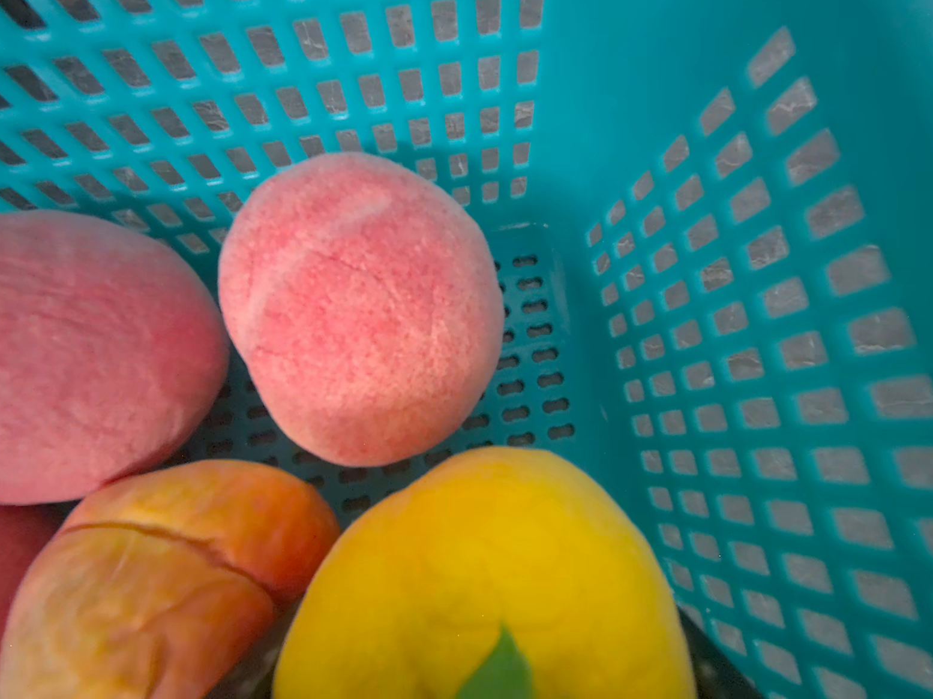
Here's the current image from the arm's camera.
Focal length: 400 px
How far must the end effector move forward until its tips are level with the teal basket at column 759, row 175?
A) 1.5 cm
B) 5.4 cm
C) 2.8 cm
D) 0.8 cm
C

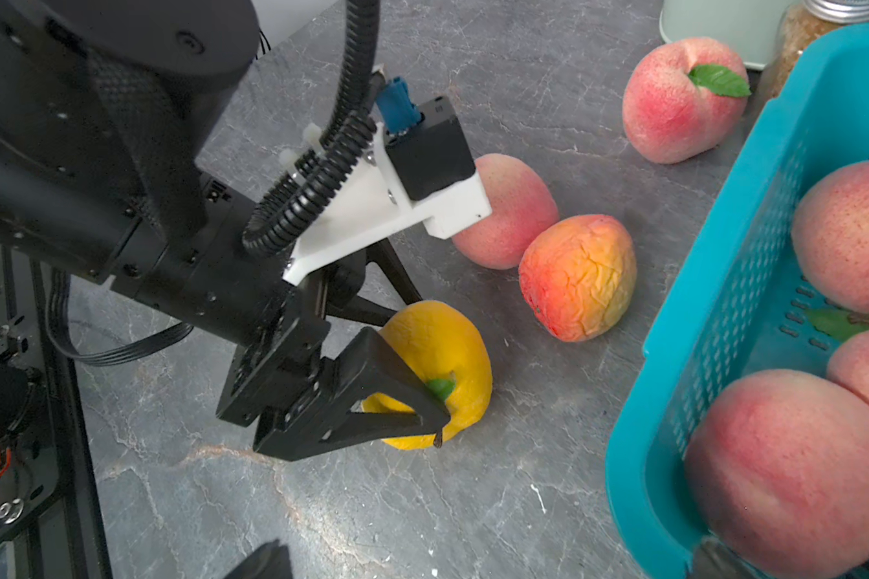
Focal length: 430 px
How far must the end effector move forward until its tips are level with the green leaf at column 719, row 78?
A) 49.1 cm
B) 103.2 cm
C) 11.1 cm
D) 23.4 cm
D

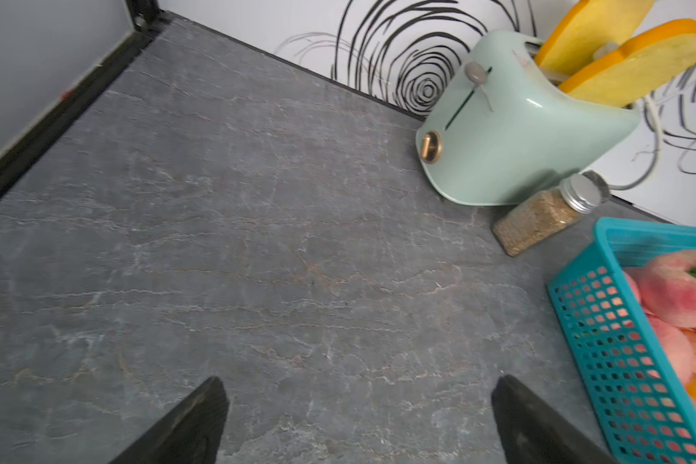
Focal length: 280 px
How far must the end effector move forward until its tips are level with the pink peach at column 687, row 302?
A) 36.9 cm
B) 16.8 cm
B

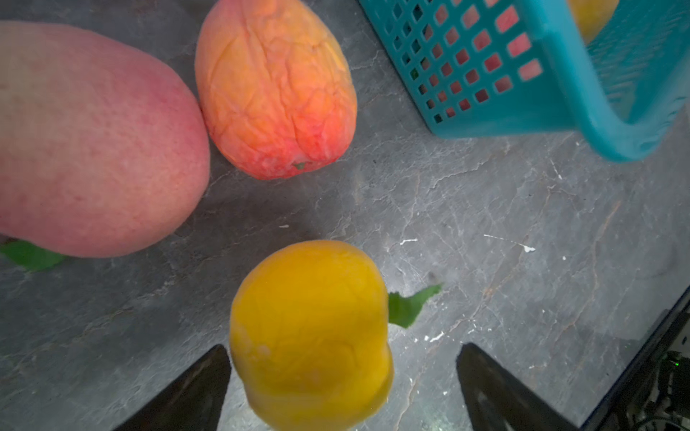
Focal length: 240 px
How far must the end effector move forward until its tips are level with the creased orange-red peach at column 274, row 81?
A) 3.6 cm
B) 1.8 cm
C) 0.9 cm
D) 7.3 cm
A

